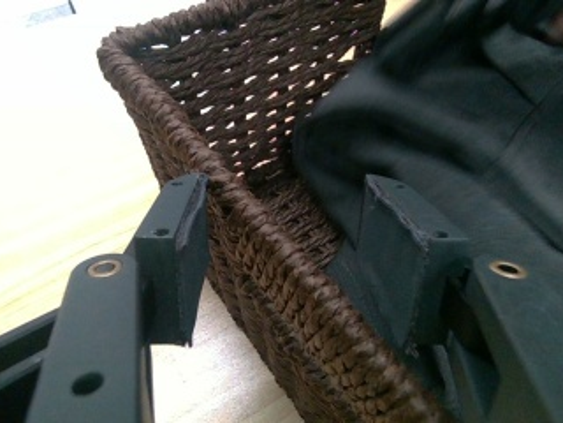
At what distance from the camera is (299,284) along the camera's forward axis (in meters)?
0.09

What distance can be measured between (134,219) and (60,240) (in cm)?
4.6

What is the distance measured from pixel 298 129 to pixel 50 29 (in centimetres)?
28.8

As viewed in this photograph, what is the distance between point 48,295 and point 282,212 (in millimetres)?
144

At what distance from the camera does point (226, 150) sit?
8.65 inches

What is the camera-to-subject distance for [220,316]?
204mm

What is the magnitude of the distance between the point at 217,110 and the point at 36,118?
180 mm

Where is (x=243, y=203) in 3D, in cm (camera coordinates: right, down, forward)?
(-1.0, -0.2, 9.5)

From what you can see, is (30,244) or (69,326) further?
(30,244)

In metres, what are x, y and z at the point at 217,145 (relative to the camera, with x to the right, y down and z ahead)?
(-0.036, -0.037, 0.213)

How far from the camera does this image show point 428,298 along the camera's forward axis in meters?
0.08

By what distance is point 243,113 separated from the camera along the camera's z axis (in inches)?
8.44

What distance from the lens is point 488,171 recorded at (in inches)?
9.42

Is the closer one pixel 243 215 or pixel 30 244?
pixel 243 215

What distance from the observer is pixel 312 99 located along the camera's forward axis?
242 mm

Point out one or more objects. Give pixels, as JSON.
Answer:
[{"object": "garment", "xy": [504, 133]}]

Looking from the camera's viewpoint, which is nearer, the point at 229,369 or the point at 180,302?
the point at 180,302

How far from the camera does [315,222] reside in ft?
0.77
